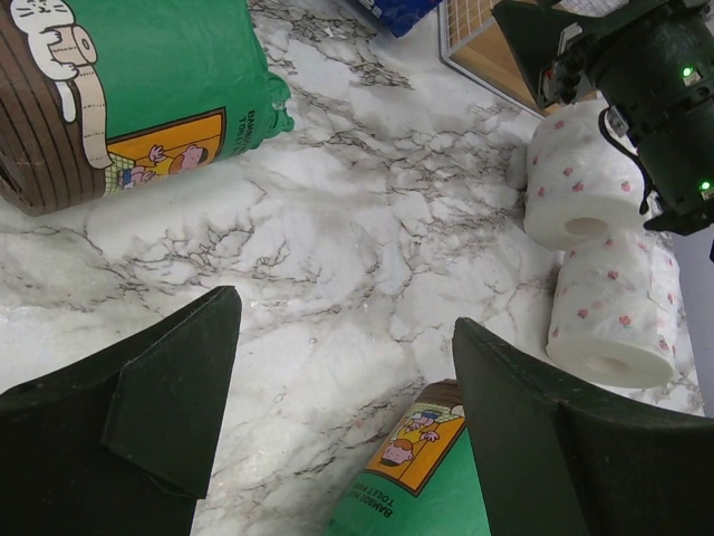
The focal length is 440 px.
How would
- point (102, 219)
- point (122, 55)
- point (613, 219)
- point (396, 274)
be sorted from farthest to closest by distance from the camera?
point (613, 219), point (396, 274), point (102, 219), point (122, 55)

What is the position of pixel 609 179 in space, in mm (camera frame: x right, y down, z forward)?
(223, -84, 387)

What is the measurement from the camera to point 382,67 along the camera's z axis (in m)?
0.385

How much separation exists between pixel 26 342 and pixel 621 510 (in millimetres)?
247

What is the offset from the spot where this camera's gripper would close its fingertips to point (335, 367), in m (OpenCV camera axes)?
(-0.011, 0.047, 0.155)

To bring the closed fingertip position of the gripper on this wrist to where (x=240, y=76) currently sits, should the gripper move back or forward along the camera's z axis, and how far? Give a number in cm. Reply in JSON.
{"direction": "forward", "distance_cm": 5.2}

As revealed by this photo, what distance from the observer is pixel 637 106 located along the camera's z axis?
0.246m

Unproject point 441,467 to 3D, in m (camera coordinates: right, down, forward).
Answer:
(0.045, 0.108, 0.242)

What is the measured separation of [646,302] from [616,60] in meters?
0.231

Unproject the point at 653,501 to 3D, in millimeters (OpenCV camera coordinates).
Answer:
(41, 32, 61)

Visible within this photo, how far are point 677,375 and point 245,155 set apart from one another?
0.673 meters

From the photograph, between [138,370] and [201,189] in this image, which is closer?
[138,370]

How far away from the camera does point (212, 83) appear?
7.55 inches

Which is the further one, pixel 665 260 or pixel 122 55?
pixel 665 260

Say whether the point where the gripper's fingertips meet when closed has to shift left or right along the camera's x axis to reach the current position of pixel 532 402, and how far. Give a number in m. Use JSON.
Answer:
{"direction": "right", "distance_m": 0.042}

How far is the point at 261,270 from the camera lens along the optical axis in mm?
286

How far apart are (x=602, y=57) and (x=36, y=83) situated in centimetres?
28.1

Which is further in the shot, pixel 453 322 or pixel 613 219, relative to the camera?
pixel 613 219

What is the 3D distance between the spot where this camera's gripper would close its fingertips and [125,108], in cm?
12.1

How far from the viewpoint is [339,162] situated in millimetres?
339

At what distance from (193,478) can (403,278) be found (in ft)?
0.879

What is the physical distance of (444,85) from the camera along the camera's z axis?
43.1 centimetres

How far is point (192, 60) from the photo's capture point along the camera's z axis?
0.597 ft

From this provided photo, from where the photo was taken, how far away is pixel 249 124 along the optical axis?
0.221m

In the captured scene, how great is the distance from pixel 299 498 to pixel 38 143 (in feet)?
0.773

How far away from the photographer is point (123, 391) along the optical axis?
0.078 meters

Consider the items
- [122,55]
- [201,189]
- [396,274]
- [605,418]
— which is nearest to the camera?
[605,418]
